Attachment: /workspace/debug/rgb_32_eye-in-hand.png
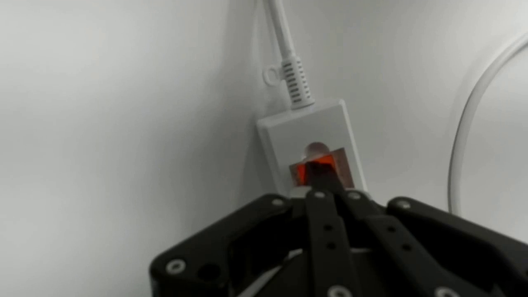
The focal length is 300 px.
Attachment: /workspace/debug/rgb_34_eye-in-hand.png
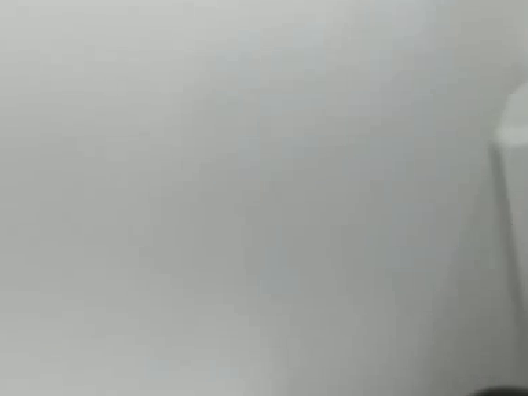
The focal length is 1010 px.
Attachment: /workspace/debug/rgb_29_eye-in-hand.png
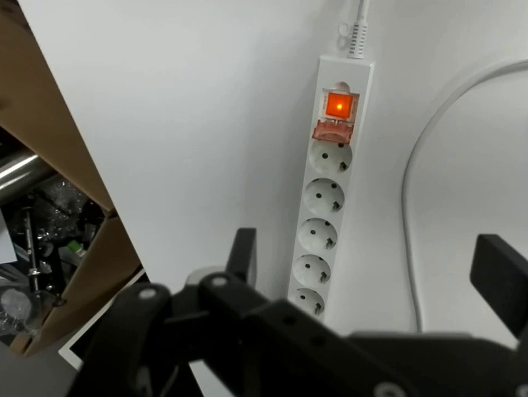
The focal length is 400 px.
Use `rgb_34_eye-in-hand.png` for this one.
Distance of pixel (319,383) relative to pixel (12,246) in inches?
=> In the real scene, pixel (12,246) and pixel (319,383) are separated by 3.1in, point to point.
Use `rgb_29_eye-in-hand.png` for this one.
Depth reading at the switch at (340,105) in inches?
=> The distance between the lens and the switch at (340,105) is 13.6in.
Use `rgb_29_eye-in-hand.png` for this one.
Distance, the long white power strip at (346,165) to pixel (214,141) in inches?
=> Pixel (214,141) lies at a distance from the long white power strip at (346,165) of about 6.0in.
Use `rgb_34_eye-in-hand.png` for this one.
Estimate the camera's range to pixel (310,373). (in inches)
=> The camera is separated from pixel (310,373) by 9.2in.
